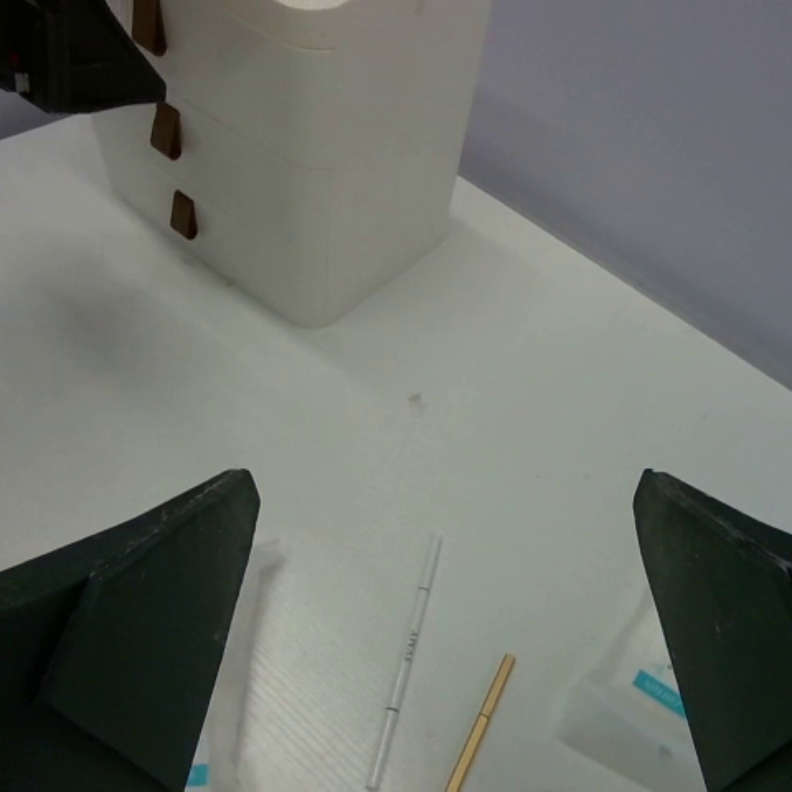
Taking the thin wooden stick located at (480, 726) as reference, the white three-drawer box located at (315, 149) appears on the left side in the photo.
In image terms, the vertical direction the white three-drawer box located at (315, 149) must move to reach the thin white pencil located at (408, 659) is down.
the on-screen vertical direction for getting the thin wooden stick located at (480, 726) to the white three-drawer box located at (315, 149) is up
